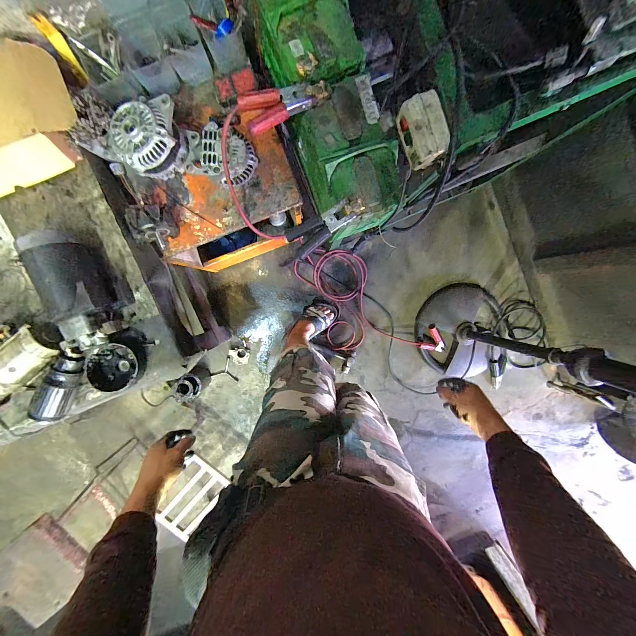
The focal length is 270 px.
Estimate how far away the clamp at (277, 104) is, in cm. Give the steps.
Endpoints: (247, 125), (328, 87)
Physical size: about 19.0 cm
Apparent size = sqrt((328 - 247)^2 + (125 - 87)^2) = 89 px
Distance = focal length * physical size / apparent size = 270 * 19.0 / 89 = 57.6 cm
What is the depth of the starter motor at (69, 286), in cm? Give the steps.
Endpoints: (32, 231), (83, 340)
Physical size: about 26.6 cm
Apparent size = sqrt((83 - 32)^2 + (340 - 231)^2) = 120 px
Distance = focal length * physical size / apparent size = 270 * 26.6 / 120 = 59.9 cm
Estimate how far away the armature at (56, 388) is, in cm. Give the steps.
Endpoints: (73, 356), (42, 422)
Physical size: about 17.3 cm
Apparent size = sqrt((73 - 42)^2 + (422 - 356)^2) = 73 px
Distance = focal length * physical size / apparent size = 270 * 17.3 / 73 = 64.0 cm
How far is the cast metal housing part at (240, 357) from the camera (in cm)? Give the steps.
Endpoints: (228, 355), (249, 355)
Physical size: about 9.7 cm
Apparent size = 249 - 228 = 21 px
Distance = focal length * physical size / apparent size = 270 * 9.7 / 21 = 124.7 cm
